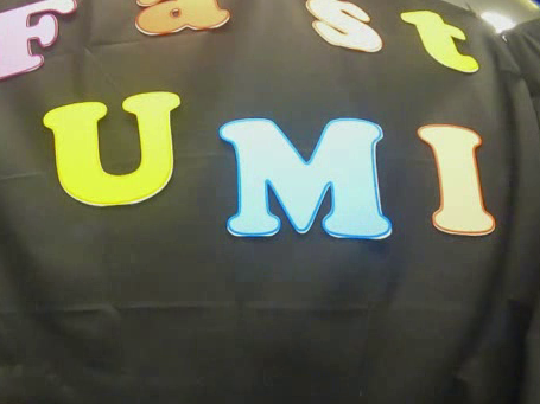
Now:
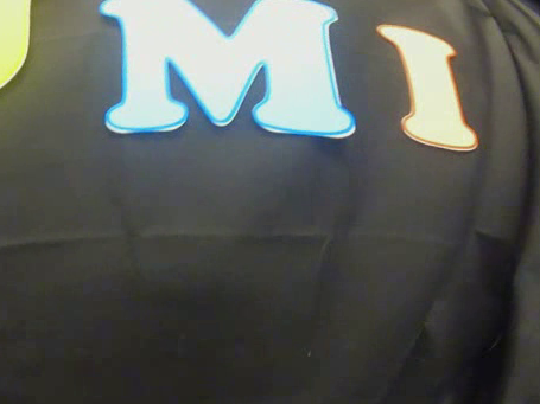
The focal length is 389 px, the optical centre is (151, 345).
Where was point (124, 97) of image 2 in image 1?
[239, 210]
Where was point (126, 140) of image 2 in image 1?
[240, 240]
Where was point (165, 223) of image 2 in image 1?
[264, 299]
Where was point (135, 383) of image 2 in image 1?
out of view
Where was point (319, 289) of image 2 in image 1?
[368, 347]
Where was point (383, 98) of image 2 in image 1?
[418, 198]
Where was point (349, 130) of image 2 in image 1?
[387, 233]
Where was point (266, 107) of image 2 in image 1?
[331, 219]
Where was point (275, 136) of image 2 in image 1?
[337, 240]
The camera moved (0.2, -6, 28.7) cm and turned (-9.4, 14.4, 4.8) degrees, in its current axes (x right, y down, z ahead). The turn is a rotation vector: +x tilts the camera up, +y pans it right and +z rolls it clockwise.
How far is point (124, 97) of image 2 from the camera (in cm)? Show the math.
Same point in image 1: (239, 210)
Lens distortion: too large to triangulate
Depth by eye: about 44.1 cm
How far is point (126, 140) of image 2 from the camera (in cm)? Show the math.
Same point in image 1: (240, 240)
Lens distortion: too large to triangulate
Depth by eye: about 48.0 cm
